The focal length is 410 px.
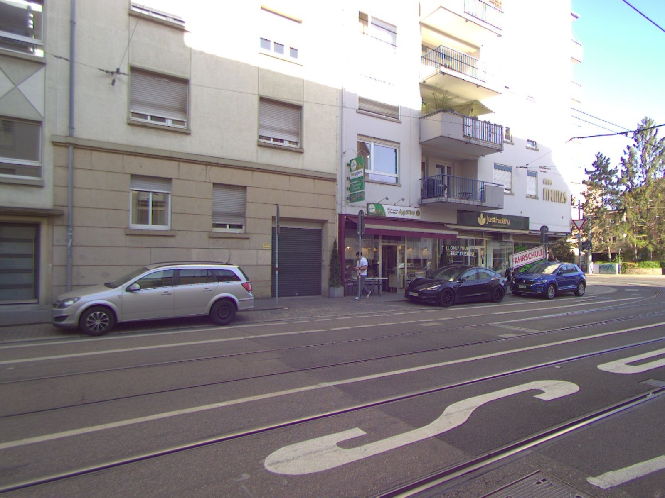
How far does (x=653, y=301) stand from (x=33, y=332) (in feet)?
59.4

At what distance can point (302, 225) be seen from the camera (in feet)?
53.9

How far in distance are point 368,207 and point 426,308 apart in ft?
19.3

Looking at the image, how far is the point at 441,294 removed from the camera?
14484 mm

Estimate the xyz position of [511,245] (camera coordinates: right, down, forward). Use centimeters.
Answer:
(1135, -20, 2534)

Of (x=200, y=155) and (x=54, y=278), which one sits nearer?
(x=54, y=278)

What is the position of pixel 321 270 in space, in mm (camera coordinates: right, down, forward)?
(-425, 842, 16526)

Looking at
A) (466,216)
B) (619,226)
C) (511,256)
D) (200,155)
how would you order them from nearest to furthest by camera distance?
(200,155), (466,216), (511,256), (619,226)

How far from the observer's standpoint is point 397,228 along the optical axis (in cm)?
1732

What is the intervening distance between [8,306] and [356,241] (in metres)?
12.0

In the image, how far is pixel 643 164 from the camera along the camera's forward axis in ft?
172

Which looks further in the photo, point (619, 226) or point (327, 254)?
point (619, 226)

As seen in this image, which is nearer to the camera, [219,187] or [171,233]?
[171,233]

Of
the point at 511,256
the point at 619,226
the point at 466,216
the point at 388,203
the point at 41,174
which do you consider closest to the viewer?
the point at 41,174

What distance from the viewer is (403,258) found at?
62.5 ft

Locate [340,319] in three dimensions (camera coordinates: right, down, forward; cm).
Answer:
(22, 173, 1045)

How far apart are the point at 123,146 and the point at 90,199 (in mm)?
1807

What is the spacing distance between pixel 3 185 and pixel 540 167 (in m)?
25.0

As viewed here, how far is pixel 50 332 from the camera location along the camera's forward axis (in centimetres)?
895

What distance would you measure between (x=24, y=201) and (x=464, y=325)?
12.0 m

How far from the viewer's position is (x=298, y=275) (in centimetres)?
1617

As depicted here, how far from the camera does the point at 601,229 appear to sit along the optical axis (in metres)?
54.6

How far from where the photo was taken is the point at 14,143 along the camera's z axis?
1424cm
